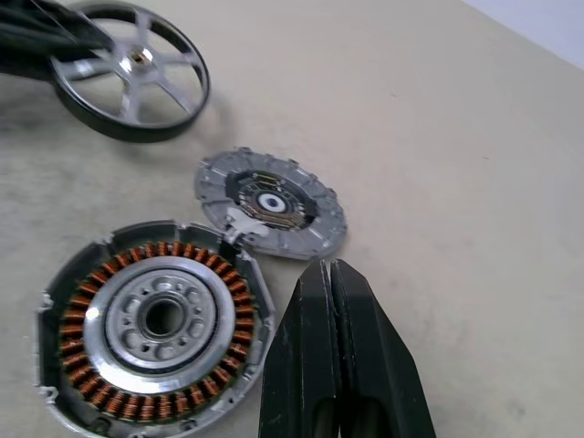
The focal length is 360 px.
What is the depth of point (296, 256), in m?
0.160
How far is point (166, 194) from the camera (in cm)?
18.3
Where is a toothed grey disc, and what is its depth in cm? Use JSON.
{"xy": [268, 187], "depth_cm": 19.7}
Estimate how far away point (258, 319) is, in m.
0.141
